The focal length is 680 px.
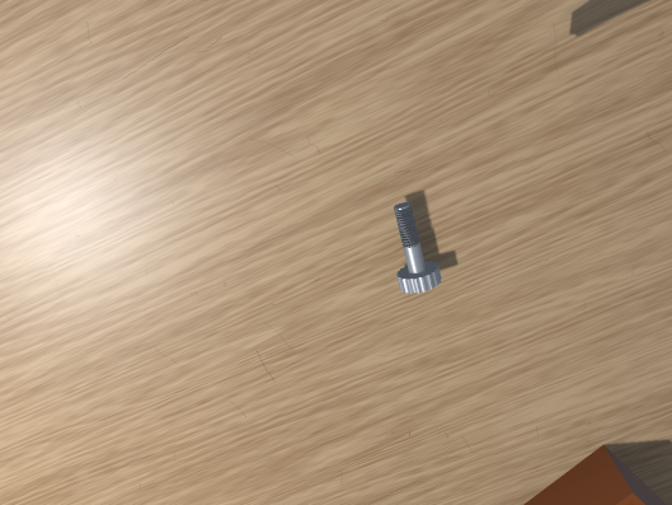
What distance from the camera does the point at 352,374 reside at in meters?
0.418

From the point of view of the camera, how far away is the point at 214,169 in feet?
1.231

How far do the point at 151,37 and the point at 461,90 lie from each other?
0.163m

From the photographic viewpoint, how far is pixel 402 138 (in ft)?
1.211

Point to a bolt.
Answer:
[416, 262]

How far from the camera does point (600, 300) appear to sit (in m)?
0.401

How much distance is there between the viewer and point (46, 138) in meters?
0.370

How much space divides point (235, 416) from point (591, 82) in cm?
28.4

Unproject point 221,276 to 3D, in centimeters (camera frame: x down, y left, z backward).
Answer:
(1.4, 6.6, -39.6)

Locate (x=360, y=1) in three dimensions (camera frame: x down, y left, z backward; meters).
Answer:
(-0.126, -0.012, -0.346)

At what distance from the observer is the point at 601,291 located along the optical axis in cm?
39.9

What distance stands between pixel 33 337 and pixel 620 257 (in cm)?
35.0

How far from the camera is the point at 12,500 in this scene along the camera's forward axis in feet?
1.480

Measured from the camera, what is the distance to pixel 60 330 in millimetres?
408
